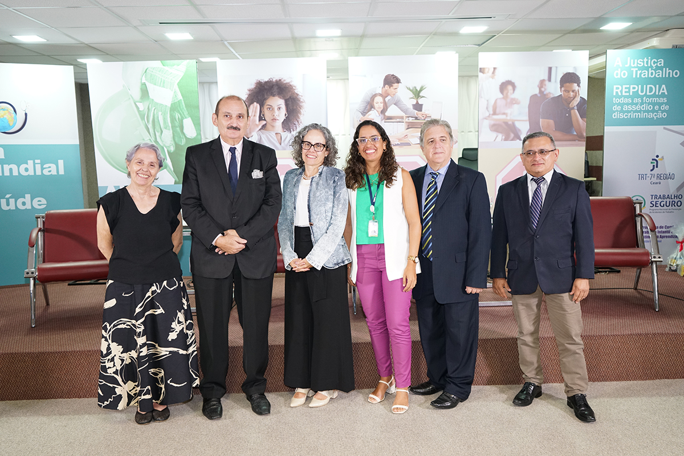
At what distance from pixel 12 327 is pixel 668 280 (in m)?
6.14

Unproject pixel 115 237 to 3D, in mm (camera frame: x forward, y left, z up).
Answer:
(2574, 1232, -51)

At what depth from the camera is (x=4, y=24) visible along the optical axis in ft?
18.1

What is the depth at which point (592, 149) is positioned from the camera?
8938 millimetres

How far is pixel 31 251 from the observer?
3.90 metres

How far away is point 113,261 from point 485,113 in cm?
401

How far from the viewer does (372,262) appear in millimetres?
2678

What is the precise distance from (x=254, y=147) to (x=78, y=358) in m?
1.87

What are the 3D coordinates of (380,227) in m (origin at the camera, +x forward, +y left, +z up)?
(2.65, -0.22, 0.00)

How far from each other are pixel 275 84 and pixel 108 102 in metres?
1.87

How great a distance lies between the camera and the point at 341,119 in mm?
10523

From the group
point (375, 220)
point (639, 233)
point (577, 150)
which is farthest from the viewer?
point (577, 150)

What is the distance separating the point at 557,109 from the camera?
16.7 feet

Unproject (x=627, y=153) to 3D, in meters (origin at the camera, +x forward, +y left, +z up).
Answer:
(5.59, -3.38, 0.88)

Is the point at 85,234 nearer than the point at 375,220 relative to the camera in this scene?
No

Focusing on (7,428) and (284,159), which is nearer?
(7,428)

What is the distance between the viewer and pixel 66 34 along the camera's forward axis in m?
6.02

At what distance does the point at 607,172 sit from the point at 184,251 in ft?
16.7

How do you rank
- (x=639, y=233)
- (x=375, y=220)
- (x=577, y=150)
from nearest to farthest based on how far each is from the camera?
1. (x=375, y=220)
2. (x=639, y=233)
3. (x=577, y=150)

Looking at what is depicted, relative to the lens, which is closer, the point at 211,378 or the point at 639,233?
the point at 211,378

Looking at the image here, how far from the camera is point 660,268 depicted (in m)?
5.54

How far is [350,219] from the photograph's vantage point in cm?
279

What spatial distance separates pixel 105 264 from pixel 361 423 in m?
2.50
